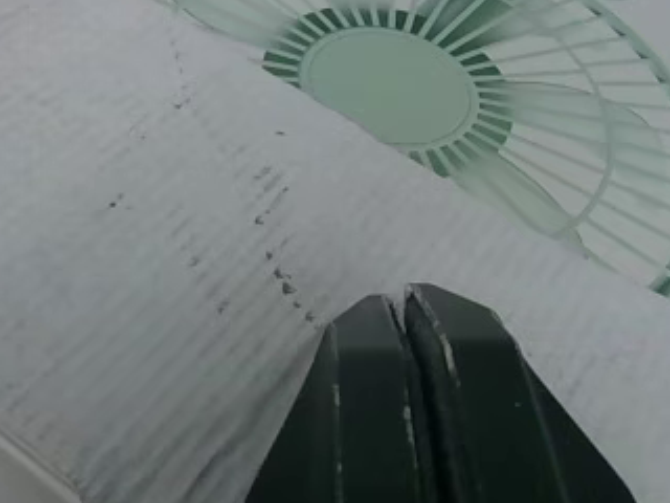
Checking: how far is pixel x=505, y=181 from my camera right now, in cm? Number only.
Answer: 12.7
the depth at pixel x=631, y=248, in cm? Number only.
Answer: 12.2
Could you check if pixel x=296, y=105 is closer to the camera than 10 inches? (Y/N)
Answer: Y
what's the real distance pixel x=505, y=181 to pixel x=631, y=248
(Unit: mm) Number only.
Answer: 21
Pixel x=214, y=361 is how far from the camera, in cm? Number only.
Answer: 9.8
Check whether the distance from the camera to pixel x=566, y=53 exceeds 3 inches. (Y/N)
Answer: Y
